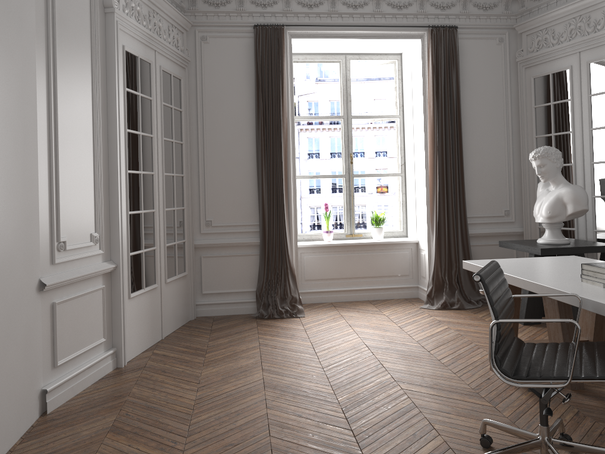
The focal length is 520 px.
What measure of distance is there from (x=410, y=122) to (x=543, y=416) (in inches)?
175

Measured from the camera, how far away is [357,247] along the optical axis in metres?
6.25

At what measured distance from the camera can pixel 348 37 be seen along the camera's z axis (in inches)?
226

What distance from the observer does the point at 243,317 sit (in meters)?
5.63

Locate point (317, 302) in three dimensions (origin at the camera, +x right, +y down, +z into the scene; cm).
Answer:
(18, 88, 622)

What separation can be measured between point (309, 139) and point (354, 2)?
378cm

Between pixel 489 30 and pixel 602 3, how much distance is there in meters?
1.28

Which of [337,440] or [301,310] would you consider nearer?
[337,440]

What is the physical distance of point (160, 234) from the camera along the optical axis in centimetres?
480

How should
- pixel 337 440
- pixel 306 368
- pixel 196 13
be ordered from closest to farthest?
1. pixel 337 440
2. pixel 306 368
3. pixel 196 13

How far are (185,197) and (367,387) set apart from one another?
2792 mm

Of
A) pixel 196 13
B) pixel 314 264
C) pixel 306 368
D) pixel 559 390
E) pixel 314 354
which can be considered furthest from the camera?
pixel 314 264

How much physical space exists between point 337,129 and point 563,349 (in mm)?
7249

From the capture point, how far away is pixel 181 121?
5.31 m

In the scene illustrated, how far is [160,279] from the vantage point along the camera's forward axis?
190 inches

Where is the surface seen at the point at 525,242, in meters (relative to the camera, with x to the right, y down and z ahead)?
(2.17, 0.15, 5.12)

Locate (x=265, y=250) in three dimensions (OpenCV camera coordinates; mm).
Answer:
(-393, 250, 5637)

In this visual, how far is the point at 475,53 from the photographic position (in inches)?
233

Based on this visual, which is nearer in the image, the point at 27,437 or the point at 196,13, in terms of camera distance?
the point at 27,437

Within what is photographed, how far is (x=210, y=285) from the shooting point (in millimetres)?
5721

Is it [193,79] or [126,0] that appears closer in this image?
[126,0]

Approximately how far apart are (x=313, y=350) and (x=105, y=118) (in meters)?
2.47

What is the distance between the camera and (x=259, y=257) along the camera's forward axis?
227 inches
